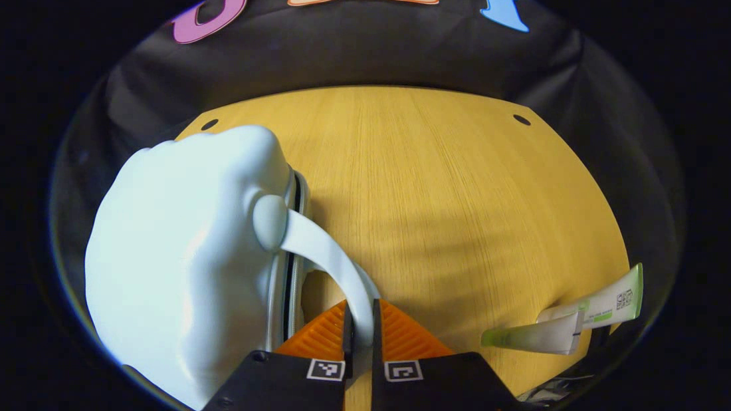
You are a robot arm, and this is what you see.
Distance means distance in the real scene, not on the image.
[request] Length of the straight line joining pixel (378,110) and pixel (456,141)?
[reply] 0.178 m
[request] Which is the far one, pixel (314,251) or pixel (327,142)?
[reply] pixel (327,142)
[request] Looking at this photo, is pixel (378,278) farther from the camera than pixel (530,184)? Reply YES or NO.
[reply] NO
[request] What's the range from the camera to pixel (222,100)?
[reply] 0.479 m
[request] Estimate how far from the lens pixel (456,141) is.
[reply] 0.342 m
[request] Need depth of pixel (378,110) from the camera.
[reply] 0.406 m
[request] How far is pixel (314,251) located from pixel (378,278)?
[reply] 0.100 m
